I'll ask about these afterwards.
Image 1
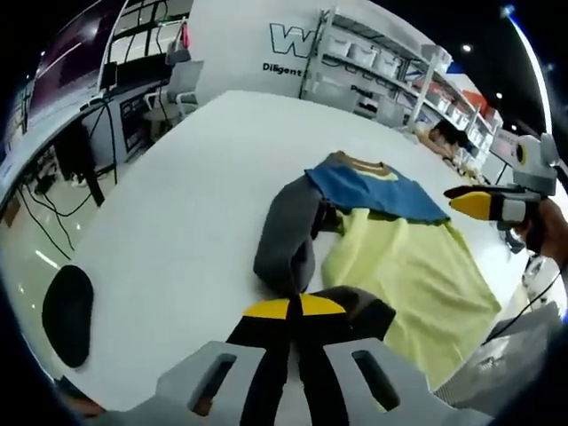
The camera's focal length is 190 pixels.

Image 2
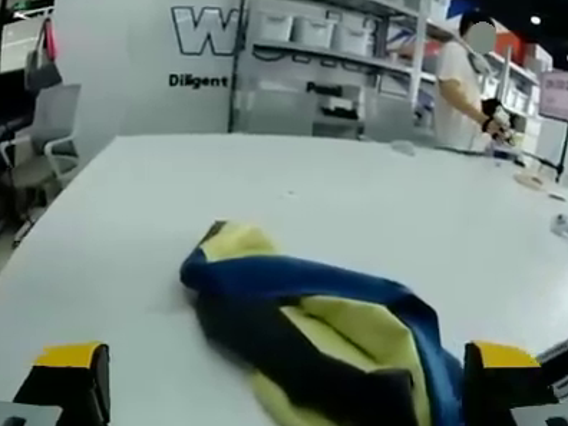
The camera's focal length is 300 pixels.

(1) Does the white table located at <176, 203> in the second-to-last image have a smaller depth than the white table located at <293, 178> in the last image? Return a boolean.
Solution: True
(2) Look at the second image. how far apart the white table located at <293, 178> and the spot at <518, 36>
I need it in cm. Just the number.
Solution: 539.3
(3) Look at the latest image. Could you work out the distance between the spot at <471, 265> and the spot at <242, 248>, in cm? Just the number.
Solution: 36.0
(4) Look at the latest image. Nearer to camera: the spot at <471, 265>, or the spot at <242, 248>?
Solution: spot at <242, 248>
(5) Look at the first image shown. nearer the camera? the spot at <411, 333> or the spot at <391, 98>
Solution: spot at <411, 333>
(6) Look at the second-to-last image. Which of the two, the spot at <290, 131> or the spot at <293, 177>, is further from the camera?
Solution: spot at <290, 131>
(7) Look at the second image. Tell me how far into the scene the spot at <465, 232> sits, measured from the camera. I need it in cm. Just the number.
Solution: 52.7
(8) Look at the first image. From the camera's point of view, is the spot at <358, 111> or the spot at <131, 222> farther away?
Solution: spot at <358, 111>
